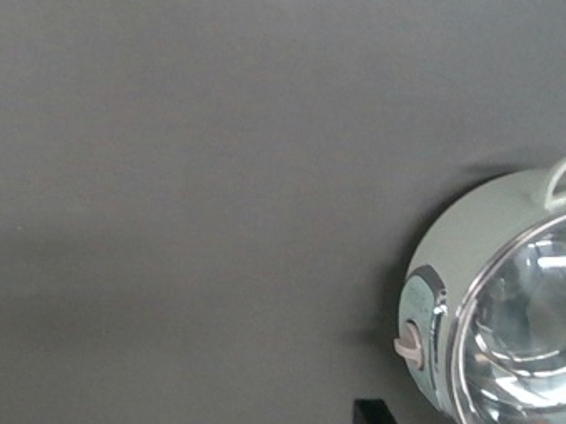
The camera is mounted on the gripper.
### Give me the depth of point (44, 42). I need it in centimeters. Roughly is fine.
54 cm.

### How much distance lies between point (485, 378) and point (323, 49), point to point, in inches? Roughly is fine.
13 in.

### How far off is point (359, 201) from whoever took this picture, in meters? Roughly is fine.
0.61 m.

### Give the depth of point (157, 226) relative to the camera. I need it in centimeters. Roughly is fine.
60 cm.

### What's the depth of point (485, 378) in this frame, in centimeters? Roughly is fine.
59 cm.

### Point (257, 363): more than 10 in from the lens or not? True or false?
True.

